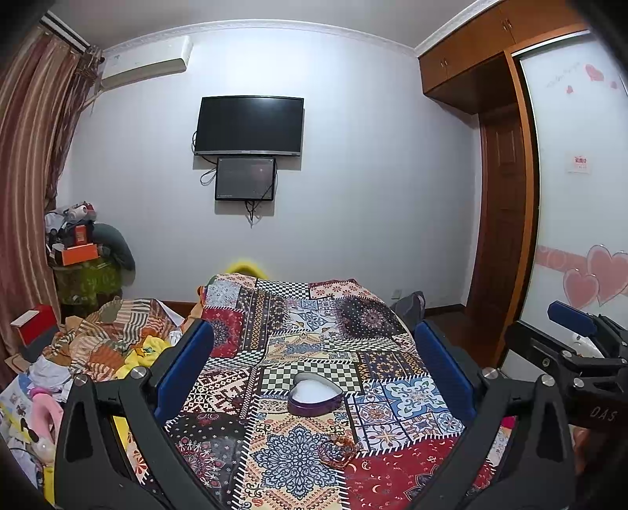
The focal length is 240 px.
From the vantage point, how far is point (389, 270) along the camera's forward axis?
1.89m

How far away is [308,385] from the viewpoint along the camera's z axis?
16.62 inches

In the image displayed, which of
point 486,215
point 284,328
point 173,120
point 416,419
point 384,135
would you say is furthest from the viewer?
point 486,215

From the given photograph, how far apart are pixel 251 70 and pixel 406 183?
1.50 meters

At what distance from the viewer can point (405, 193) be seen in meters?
1.78

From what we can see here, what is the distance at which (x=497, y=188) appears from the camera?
1639 mm

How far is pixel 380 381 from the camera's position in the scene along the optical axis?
1.520ft

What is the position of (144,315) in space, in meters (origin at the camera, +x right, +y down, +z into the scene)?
(-0.817, 0.302, 0.919)

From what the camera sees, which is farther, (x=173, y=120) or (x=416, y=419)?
(x=173, y=120)

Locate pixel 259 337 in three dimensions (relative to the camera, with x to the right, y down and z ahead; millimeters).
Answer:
(-183, 279, 746)

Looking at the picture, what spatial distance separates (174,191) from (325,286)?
124.0 centimetres

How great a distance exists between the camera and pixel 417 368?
499 millimetres

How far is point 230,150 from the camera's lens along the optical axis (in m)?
1.42

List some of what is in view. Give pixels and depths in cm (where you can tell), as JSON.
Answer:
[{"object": "cluttered stand", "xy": [84, 271]}, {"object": "purple heart-shaped box", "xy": [315, 394], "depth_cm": 39.3}, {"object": "television", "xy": [249, 126], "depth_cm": 141.0}, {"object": "patchwork bedspread", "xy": [298, 314], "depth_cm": 85.7}]

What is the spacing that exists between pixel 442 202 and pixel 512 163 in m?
0.78

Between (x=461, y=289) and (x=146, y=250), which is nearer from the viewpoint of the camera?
(x=146, y=250)

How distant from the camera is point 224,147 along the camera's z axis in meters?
1.41

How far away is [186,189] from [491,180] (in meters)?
2.53
